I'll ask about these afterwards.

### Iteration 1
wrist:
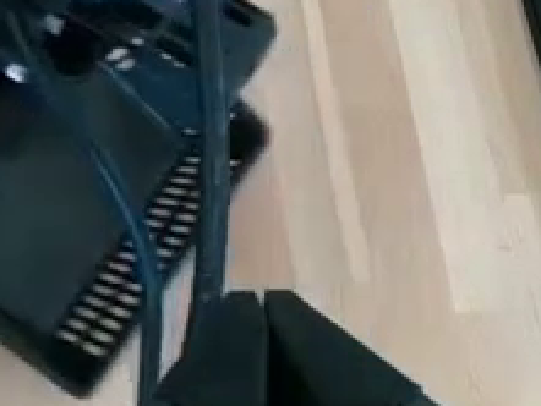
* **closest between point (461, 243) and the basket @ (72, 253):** basket @ (72, 253)

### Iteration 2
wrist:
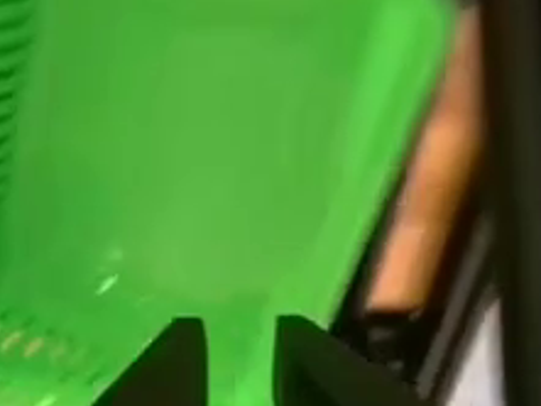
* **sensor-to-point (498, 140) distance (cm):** 21.8
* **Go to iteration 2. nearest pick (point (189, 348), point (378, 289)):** point (189, 348)

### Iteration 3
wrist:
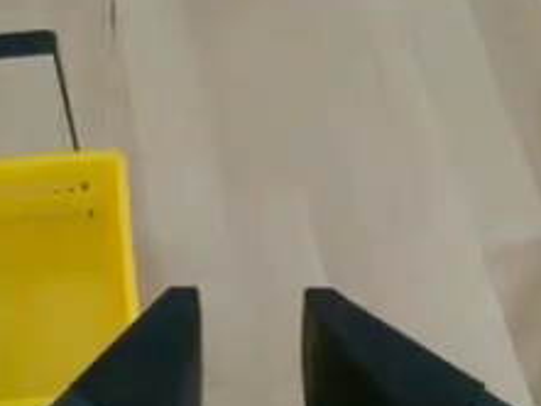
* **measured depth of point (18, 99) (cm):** 48.1
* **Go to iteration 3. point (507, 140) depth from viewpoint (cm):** 51.0
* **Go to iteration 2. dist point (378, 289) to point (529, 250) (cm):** 17.2

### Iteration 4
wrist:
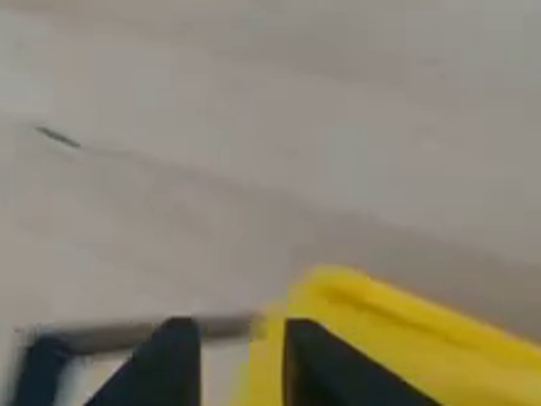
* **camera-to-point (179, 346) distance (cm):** 9.0
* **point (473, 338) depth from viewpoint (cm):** 16.7
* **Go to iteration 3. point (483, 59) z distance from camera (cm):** 53.5
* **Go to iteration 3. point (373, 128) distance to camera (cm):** 50.2
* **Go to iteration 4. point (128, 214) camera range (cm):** 32.3
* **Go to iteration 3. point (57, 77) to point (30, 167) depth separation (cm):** 13.4
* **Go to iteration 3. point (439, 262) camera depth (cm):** 46.8
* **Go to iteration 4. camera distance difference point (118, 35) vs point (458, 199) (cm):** 5.5
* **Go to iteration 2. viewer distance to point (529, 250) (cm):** 20.3
